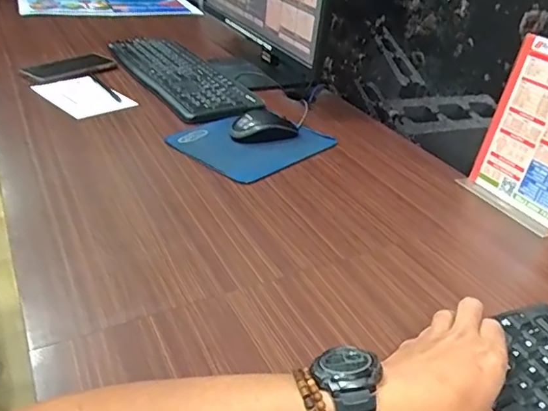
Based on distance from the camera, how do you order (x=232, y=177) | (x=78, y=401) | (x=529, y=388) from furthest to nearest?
(x=232, y=177) → (x=529, y=388) → (x=78, y=401)

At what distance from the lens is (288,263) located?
53.9 cm

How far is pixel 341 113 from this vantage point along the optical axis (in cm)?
100.0

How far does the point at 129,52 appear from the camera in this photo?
111.9 cm

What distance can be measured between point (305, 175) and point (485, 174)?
25.6 cm

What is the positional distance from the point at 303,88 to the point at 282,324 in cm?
59.7

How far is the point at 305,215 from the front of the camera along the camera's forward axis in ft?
2.029

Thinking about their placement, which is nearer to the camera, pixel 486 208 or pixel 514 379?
pixel 514 379

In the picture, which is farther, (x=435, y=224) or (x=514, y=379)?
(x=435, y=224)

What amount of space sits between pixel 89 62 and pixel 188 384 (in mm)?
874

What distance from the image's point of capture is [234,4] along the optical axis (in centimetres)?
113.8

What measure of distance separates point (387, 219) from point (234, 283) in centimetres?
22.2

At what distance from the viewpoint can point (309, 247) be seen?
1.850 ft

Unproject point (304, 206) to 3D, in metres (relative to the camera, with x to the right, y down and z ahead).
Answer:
(0.038, 0.001, 0.635)

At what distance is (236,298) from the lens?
0.491 meters

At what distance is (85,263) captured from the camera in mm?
518

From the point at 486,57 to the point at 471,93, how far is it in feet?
0.184

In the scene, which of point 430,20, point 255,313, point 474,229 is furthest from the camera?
point 430,20

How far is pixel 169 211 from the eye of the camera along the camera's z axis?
599mm

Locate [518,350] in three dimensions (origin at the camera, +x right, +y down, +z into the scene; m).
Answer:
(0.210, 0.124, 0.428)

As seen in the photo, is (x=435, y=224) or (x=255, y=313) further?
(x=435, y=224)

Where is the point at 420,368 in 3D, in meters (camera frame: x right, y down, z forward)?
(0.096, 0.107, 0.329)

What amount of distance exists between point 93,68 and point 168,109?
283 mm
